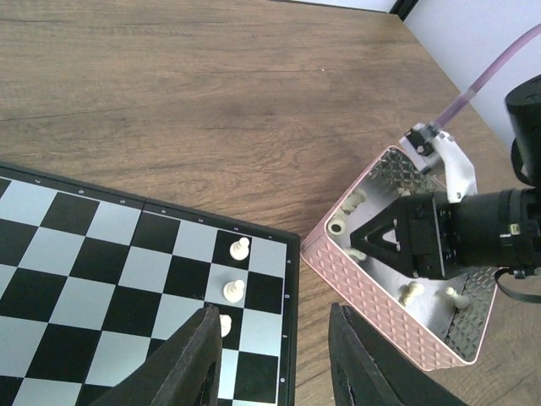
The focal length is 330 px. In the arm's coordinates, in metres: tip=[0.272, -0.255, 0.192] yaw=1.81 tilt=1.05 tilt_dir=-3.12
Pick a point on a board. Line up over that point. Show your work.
Board: pixel (106, 270)
Spot straight below the gripper: (188, 383)
Gap right in the image ≈ -0.070 m
Gap up in the image ≈ 0.070 m
Image right, in the arm's axes = (cos(yaw), sin(yaw)) = (cos(1.81), sin(1.81)) = (-0.237, 0.972)
Image up, in the arm's axes = (-sin(yaw), cos(yaw)) = (-0.972, -0.237)
Move = gap right * image right + gap up * image up = -0.070 * (-0.237, 0.972) + 0.070 * (-0.972, -0.237) = (-0.051, -0.085) m
Goal = tip + move = (0.272, -0.255) + (-0.051, -0.085) = (0.221, -0.340) m
Distance to move = sqrt((-0.051)^2 + (-0.085)^2) = 0.099 m
Already lined up (within 0.02 m)? 0.099 >= 0.02, so no
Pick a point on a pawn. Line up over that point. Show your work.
Pawn: pixel (461, 300)
Spot straight below the gripper: (188, 383)
Gap right in the image ≈ 0.264 m
Gap up in the image ≈ 0.080 m
Image right, in the arm's axes = (cos(yaw), sin(yaw)) = (cos(1.81), sin(1.81)) = (-0.237, 0.972)
Image up, in the arm's axes = (-sin(yaw), cos(yaw)) = (-0.972, -0.237)
Move = gap right * image right + gap up * image up = 0.264 * (-0.237, 0.972) + 0.080 * (-0.972, -0.237) = (-0.140, 0.238) m
Goal = tip + move = (0.272, -0.255) + (-0.140, 0.238) = (0.132, -0.017) m
Distance to move = sqrt((-0.140)^2 + 0.238^2) = 0.276 m
Already lined up (within 0.02 m)? 0.276 >= 0.02, so no
